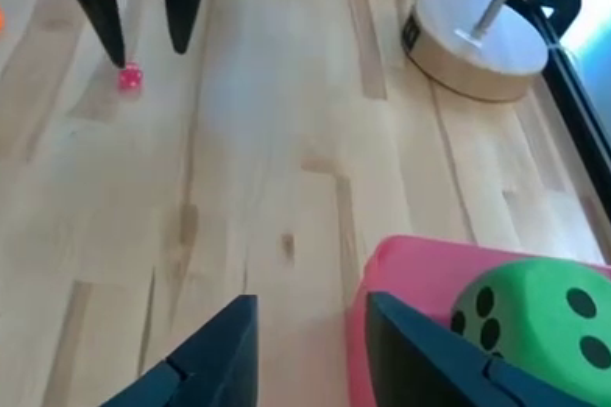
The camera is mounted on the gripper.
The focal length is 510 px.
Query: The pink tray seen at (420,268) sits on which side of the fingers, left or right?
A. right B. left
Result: A. right
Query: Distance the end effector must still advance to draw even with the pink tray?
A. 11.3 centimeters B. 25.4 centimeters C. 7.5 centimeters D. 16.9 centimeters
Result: D. 16.9 centimeters
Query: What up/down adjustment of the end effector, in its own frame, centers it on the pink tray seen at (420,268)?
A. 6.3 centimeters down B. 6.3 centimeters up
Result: A. 6.3 centimeters down
